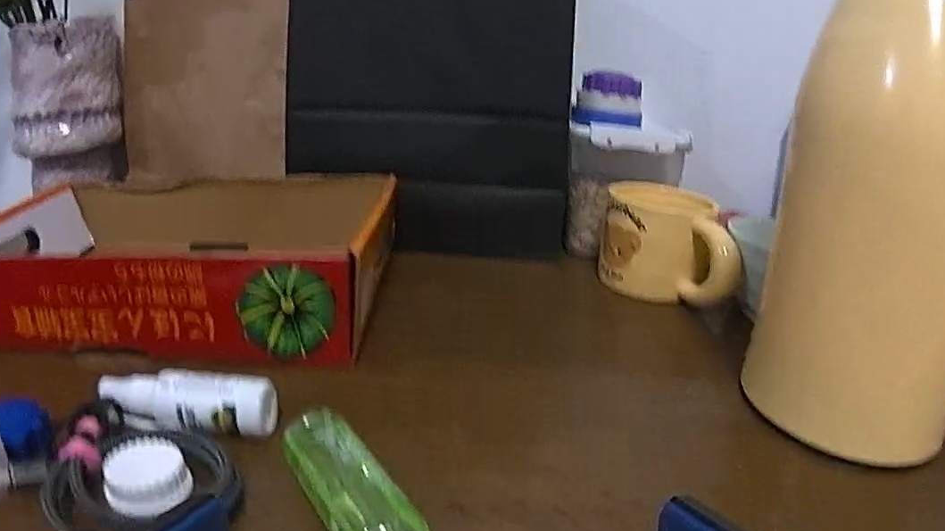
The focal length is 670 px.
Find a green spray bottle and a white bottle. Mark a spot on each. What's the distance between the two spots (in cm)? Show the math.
Green spray bottle: at (353, 502), depth ~ 24.1 cm
White bottle: at (189, 402), depth ~ 30.8 cm
Difference in the image plane ~ 9.6 cm
Depth difference = 30.8 - 24.1 = 6.7 cm
Straight-line distance = sqrt(difference in the image plane**2 + depth difference**2) = sqrt(9.6**2 + 6.7**2) = 11.7 cm
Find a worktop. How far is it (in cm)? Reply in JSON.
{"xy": [577, 396], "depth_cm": 37.4}
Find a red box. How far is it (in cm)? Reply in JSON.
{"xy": [141, 307], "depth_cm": 37.4}
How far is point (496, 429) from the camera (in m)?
0.339
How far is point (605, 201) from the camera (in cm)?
57.8
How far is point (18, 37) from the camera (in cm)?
53.6
